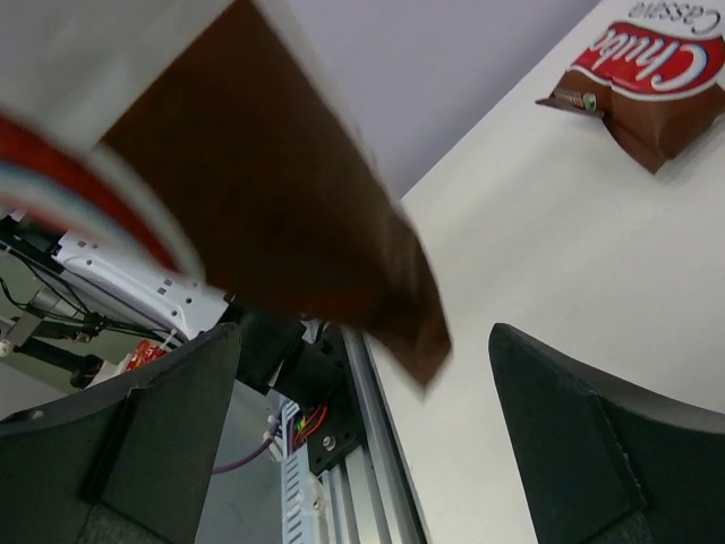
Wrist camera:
the surface at 151,299 range from camera - 43 centimetres.
the surface at 608,526 observed depth - 8 centimetres.
the surface at 556,116–the surface at 608,526 distance - 52 centimetres.
depth to the surface at 518,380 - 12 centimetres.
less depth (the surface at 138,333 vs the surface at 589,247) - The surface at 589,247.
range to the surface at 556,116 - 51 centimetres.
